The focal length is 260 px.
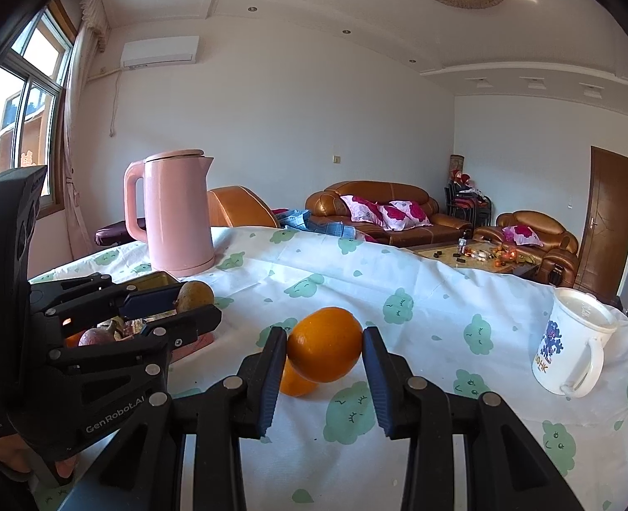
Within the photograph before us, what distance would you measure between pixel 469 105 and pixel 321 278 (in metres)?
4.864

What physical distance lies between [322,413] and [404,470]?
8.2 cm

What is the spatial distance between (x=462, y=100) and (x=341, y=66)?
2.559 metres

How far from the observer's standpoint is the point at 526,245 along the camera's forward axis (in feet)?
7.559

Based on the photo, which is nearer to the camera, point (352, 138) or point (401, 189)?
point (352, 138)

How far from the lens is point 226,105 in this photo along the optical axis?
7.032 ft

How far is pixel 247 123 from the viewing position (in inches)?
91.01

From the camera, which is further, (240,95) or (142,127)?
(240,95)

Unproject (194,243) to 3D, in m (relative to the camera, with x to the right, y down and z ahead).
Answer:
(-0.219, -0.025, 0.433)

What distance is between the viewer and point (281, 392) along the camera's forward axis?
0.198m

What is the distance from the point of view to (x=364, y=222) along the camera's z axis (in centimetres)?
239.0

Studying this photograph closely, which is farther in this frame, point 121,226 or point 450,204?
point 450,204

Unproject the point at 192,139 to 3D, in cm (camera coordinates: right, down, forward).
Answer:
(-118.1, -113.7, 210.3)

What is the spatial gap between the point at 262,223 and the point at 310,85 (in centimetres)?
210.5

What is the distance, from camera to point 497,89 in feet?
8.650

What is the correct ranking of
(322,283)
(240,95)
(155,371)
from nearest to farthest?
1. (155,371)
2. (322,283)
3. (240,95)

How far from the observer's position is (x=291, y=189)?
2759mm

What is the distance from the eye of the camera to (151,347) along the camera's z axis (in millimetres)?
98

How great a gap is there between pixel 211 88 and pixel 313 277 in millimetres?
2561

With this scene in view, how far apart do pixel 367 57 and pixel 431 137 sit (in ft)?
5.535

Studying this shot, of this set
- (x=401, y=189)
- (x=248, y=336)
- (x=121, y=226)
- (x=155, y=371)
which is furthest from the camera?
(x=401, y=189)

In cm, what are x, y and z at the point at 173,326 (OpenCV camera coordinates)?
(-7.7, 3.7, 12.0)

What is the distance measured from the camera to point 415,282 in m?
0.349
